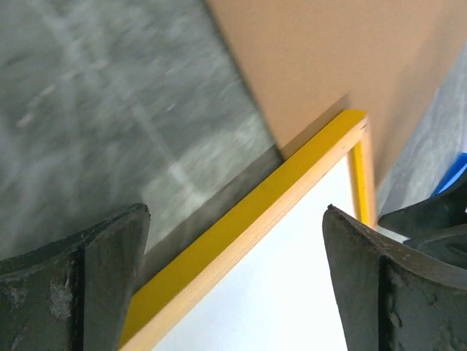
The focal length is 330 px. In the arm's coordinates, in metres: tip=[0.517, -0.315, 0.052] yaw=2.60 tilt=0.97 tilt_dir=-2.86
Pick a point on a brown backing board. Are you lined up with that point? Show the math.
Brown backing board: at (338, 48)
Where the gripper would land, going straight down: (193, 194)
Error right in the image ~ 0.124 m
Error up in the image ~ 0.084 m
Image right, in the arm's axes = (cos(yaw), sin(yaw)) = (cos(2.60), sin(2.60)) = (-0.857, 0.516)
Image up, in the arm's axes = (-sin(yaw), cos(yaw)) = (-0.516, -0.857)
Move = error right * image right + error up * image up = 0.124 * (-0.857, 0.516) + 0.084 * (-0.516, -0.857) = (-0.150, -0.008) m
Goal = tip + move = (0.517, -0.315) + (-0.150, -0.008) = (0.367, -0.323) m
Length of the move = sqrt((-0.150)**2 + (-0.008)**2) = 0.150 m
Lined up (within 0.02 m)? 0.150 >= 0.02, so no
